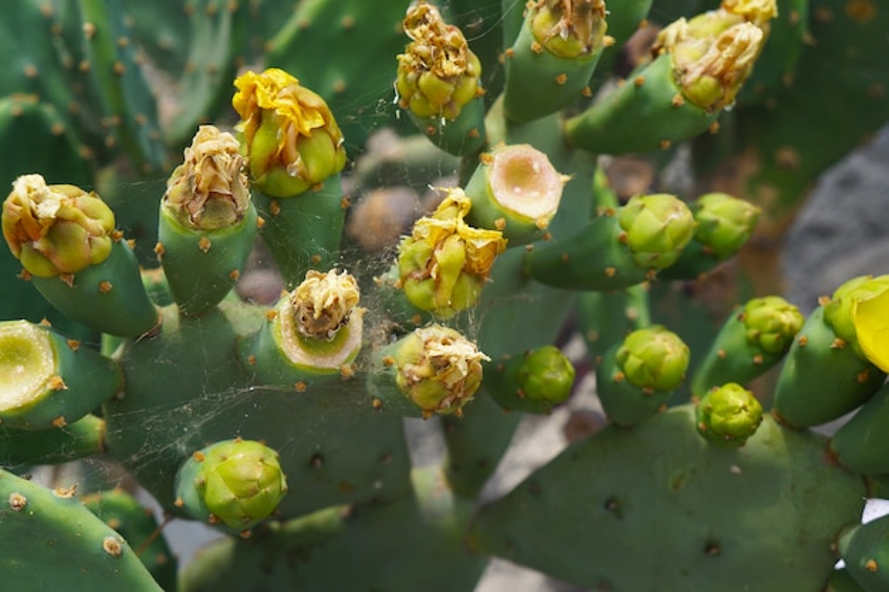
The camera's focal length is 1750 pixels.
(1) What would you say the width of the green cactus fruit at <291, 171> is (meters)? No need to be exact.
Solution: 0.03 meters
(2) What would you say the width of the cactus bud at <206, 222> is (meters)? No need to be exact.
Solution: 0.03 meters
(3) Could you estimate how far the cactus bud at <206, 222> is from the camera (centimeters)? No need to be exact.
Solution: Estimated at 56 centimeters.
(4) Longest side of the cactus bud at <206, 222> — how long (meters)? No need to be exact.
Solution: Probably 0.06 meters.
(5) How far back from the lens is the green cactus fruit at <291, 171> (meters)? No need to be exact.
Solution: About 0.58 meters from the camera.
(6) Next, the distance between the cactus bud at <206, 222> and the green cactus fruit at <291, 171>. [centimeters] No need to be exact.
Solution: Close to 4 centimeters.
